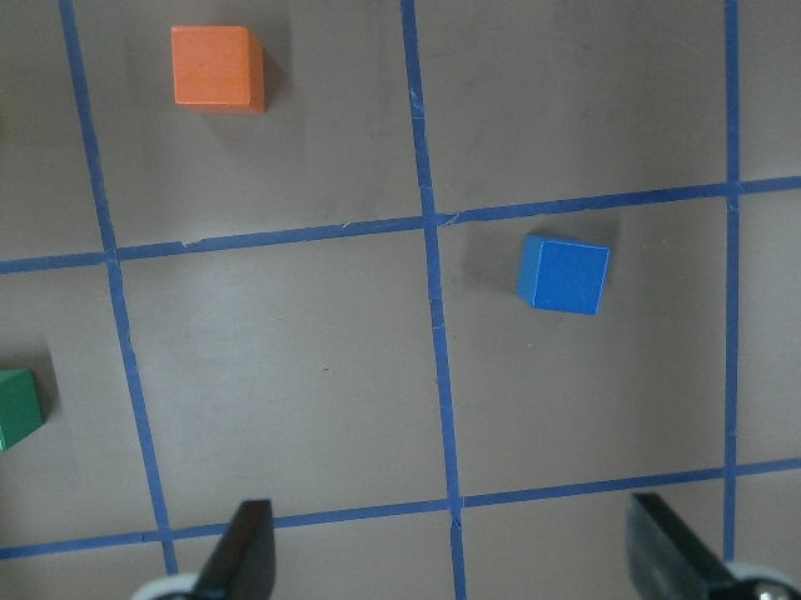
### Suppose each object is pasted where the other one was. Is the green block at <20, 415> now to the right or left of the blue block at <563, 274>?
right

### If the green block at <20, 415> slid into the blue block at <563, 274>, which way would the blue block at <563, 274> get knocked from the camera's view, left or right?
right

